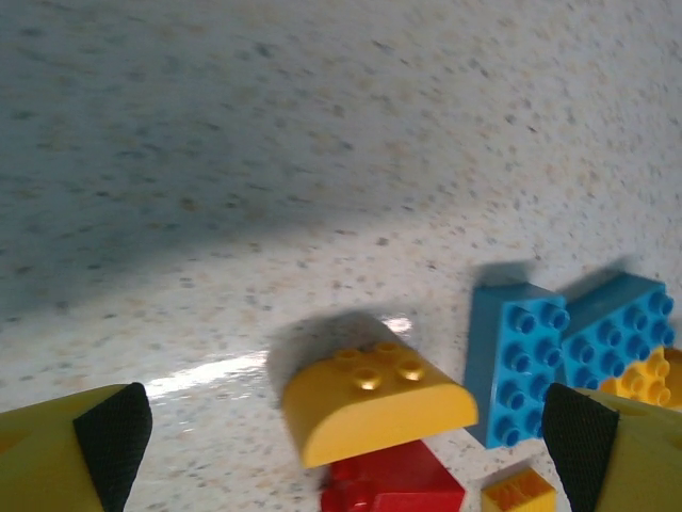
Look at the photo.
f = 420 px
Q: fingertips—the red brick @ column 393, row 490 distance?
A) 2 inches B) 3 inches
A: B) 3 inches
Q: Is the gripper pointing at the rounded yellow brick @ column 378, row 398 tightly enough, meaning within 0.6 inches?
A) Yes B) No
A: B) No
Q: Compute the depth of the rounded yellow brick @ column 378, row 398 in camera coordinates. Report lengths in inches.
A: 5 inches.
